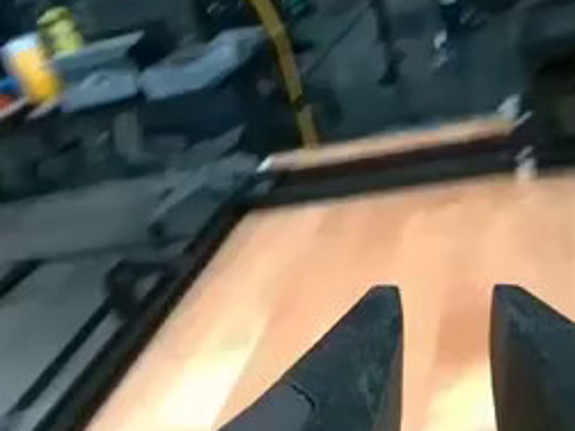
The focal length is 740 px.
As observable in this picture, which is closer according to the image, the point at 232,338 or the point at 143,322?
the point at 232,338

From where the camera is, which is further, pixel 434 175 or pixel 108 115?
pixel 108 115

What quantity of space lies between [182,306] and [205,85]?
1.449 meters

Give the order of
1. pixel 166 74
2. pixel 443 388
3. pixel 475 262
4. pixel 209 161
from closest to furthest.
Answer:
1. pixel 443 388
2. pixel 475 262
3. pixel 166 74
4. pixel 209 161

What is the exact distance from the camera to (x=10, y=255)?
3.557 m

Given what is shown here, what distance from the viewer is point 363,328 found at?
89mm

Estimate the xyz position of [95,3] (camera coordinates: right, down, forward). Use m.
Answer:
(-0.830, -0.929, 3.315)

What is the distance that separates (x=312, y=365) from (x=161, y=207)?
3.539 m

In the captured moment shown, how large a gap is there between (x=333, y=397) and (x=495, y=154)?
27.52 inches

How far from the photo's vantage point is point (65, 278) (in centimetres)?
310.5

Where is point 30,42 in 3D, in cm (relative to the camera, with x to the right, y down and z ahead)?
(-76.8, -52.6, 232.2)

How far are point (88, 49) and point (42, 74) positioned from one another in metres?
0.185

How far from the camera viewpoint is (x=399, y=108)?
12.027ft

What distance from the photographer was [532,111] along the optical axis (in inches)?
28.68

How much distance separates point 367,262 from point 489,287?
123 millimetres

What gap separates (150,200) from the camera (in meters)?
3.686

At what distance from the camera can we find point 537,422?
0.081 m

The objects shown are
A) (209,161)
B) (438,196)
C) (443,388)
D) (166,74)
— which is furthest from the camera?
(209,161)

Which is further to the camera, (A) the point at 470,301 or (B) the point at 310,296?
(B) the point at 310,296

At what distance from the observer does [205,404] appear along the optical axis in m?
0.518

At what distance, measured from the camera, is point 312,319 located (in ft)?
1.896

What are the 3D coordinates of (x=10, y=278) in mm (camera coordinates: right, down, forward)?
(-1154, 261, 3288)

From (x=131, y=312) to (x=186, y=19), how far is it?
10.105 feet
